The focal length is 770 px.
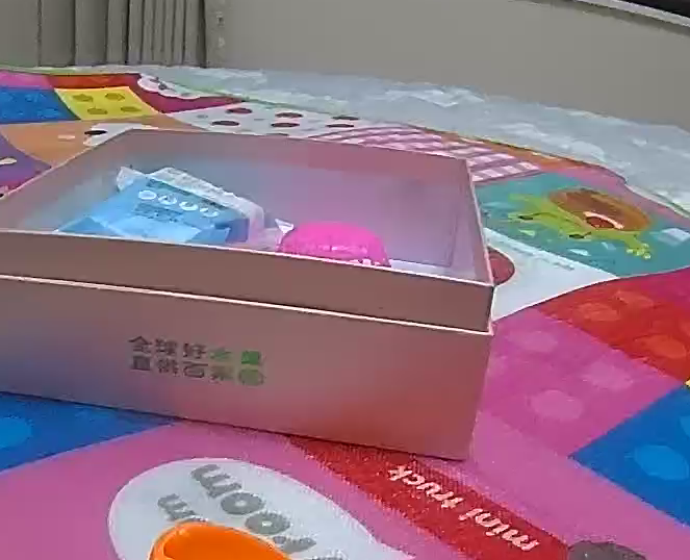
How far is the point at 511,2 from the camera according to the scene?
6.851 feet

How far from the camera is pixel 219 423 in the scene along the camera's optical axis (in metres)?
0.272

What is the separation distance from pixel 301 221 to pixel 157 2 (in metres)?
1.839

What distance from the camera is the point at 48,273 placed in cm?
25.9

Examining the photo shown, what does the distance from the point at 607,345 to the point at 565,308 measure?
44 millimetres

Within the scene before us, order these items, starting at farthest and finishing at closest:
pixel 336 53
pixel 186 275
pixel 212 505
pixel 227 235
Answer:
1. pixel 336 53
2. pixel 227 235
3. pixel 186 275
4. pixel 212 505

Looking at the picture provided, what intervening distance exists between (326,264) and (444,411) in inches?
2.50

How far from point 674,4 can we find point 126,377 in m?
2.281

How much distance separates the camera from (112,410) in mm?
274

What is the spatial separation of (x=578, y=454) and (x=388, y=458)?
7.4cm

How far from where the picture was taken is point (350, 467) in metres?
0.255

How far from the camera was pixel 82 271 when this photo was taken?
10.16 inches

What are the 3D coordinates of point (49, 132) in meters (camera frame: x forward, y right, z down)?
(0.739, -0.291, -0.159)

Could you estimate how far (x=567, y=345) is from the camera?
1.193 feet

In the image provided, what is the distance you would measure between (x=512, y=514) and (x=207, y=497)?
0.318 feet

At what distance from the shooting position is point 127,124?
80.2 cm

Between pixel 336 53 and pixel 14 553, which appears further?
pixel 336 53

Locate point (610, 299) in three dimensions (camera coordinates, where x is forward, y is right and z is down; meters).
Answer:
(0.429, 0.152, 0.006)

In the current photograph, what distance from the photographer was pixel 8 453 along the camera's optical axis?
0.240 metres

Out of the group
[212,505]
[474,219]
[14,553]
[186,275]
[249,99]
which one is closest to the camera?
[14,553]

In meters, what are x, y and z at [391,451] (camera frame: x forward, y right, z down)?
(0.267, 0.017, 0.059)

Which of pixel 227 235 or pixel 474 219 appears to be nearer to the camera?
pixel 474 219

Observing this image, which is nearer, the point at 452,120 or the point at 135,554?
the point at 135,554
